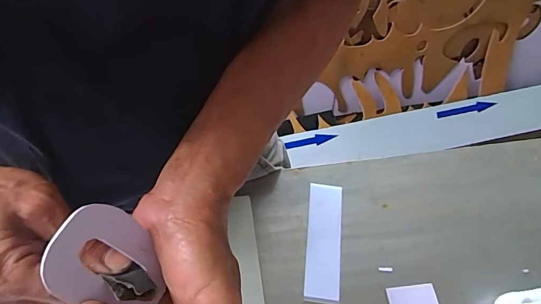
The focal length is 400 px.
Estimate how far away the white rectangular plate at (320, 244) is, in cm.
45.9
